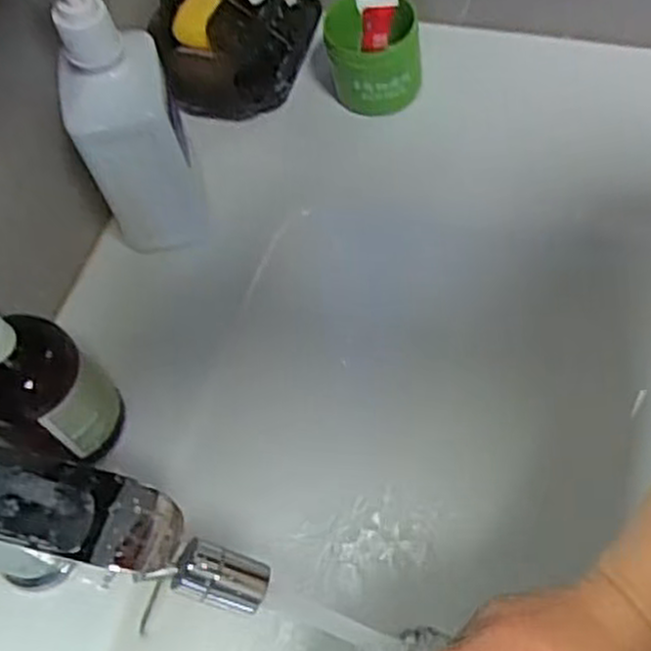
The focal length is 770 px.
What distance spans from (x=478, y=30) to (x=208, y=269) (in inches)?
11.79

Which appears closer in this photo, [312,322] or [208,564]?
[208,564]

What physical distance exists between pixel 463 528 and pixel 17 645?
308 millimetres

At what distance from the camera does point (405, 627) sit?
1.761 feet

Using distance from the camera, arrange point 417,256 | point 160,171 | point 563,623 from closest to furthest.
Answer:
point 563,623, point 160,171, point 417,256

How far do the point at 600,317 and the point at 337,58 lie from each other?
0.276 meters

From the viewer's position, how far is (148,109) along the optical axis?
0.501m

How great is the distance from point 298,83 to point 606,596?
1.514 feet

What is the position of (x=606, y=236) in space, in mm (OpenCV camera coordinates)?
(204, -65, 546)

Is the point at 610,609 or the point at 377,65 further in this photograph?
the point at 377,65

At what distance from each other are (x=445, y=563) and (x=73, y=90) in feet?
1.309

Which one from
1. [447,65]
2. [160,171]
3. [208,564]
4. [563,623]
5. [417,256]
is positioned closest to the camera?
[563,623]

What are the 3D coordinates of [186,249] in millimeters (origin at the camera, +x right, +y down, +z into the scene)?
(-100, -53, 589)

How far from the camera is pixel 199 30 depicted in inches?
25.14

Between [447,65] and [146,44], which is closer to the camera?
[146,44]

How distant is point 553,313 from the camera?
56.7 centimetres

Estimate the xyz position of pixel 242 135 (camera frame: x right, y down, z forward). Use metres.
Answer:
(-0.063, -0.150, 0.651)

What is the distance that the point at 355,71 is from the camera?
0.600 metres

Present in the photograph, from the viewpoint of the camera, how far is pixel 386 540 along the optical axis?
0.568 m

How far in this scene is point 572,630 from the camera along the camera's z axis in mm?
325

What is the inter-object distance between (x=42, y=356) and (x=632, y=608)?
34.4 cm

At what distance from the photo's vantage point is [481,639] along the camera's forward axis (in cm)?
33.3

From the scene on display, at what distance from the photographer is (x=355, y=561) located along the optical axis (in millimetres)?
563
